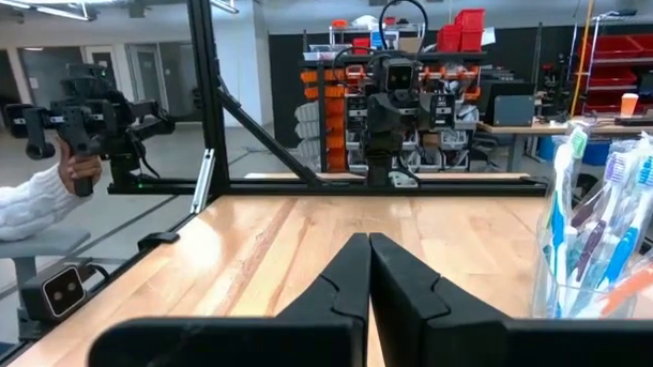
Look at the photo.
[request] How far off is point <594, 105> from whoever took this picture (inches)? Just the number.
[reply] 144.8
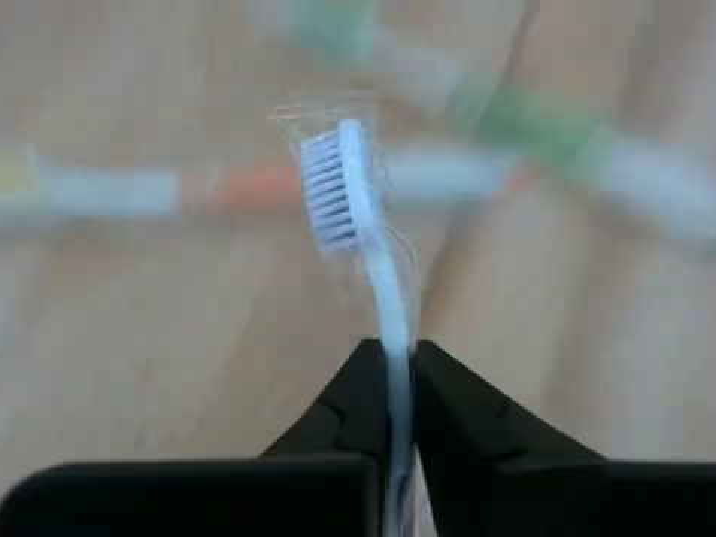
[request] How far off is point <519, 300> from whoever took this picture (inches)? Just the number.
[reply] 5.9
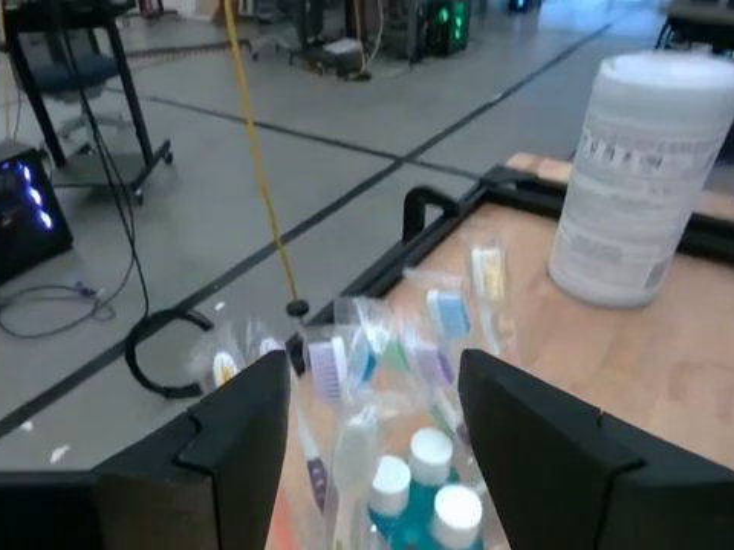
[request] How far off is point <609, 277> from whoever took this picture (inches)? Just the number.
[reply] 18.7
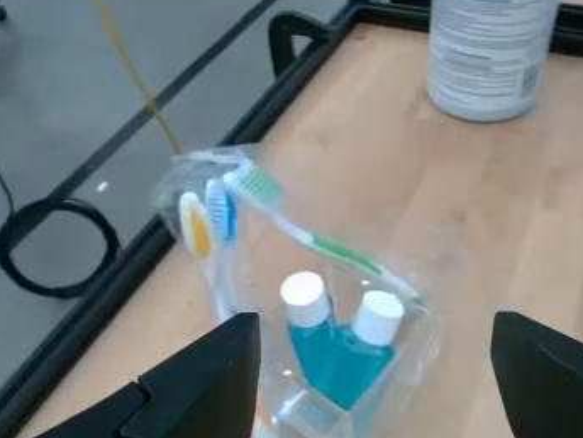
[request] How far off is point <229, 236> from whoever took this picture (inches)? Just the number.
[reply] 9.2
